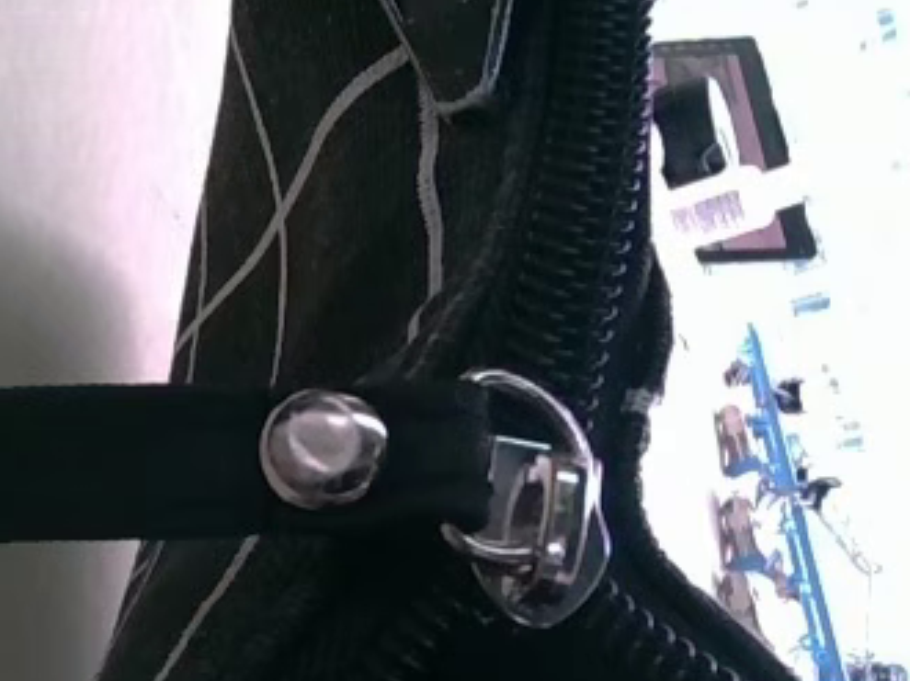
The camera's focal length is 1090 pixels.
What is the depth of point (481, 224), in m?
0.08
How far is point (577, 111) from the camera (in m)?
0.08
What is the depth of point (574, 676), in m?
0.07
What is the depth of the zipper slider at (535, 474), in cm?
6.7
